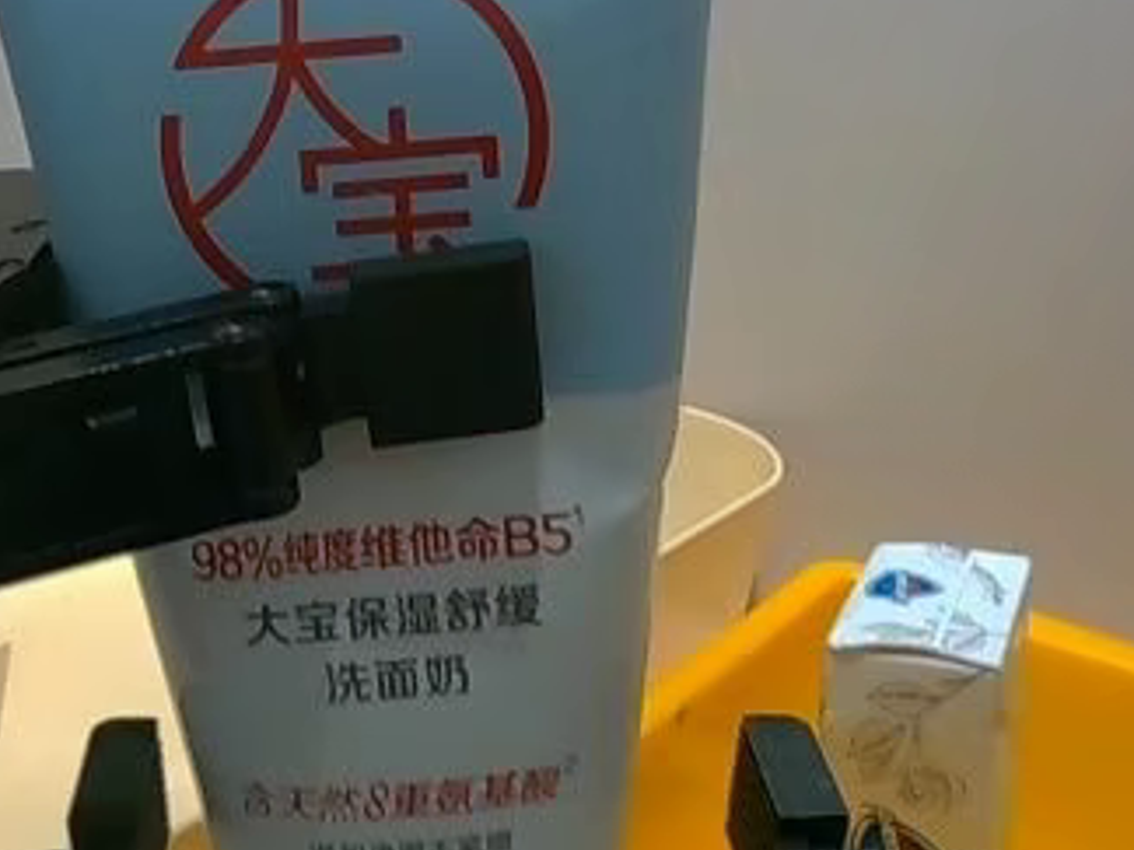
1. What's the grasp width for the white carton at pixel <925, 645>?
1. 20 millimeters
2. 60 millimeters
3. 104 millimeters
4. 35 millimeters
4. 35 millimeters
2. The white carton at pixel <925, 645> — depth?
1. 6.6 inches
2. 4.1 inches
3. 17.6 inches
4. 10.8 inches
4. 10.8 inches
